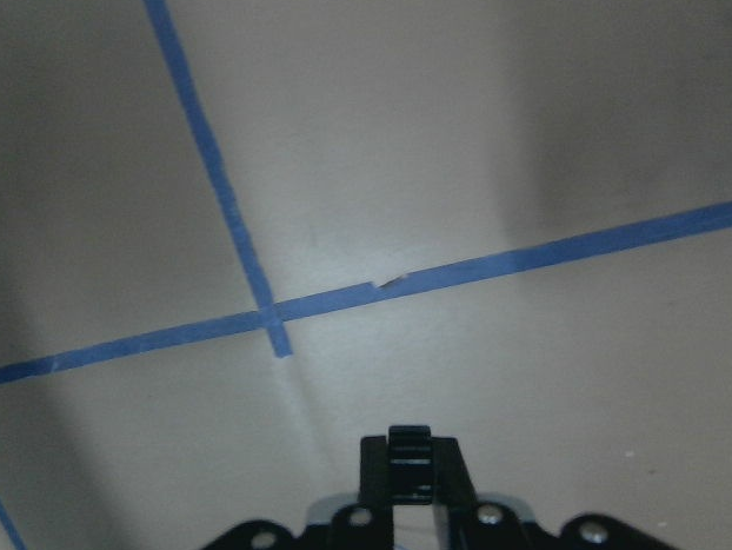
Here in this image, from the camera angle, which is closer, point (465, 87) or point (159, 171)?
point (465, 87)

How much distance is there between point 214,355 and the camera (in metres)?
0.281

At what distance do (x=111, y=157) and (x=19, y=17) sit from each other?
0.073m

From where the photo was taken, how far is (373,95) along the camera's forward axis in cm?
22.4

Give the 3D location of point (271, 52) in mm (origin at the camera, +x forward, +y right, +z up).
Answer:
(228, -39, 92)

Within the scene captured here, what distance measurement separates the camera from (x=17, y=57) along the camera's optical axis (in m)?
0.255

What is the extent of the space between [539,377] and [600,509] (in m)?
0.074

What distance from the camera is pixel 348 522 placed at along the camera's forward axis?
0.112m

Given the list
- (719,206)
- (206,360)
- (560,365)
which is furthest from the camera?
(206,360)

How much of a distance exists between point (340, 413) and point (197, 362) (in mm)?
80

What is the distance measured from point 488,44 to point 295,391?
0.182m

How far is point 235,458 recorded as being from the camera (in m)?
0.299

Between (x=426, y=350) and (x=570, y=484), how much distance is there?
0.307 ft

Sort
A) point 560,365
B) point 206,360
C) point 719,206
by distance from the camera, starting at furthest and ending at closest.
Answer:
point 206,360
point 560,365
point 719,206

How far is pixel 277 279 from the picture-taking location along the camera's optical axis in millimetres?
259

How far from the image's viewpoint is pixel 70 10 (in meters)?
0.242

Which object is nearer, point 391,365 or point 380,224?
point 380,224

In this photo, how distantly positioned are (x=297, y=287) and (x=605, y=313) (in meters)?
0.136

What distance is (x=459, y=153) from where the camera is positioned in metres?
0.223

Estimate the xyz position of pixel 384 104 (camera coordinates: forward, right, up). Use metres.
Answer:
(0.224, 0.007, 0.070)

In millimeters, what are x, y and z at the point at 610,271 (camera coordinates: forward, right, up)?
(223, 100, 1)

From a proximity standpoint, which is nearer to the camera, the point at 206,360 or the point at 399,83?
the point at 399,83

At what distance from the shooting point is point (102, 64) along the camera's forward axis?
0.246m
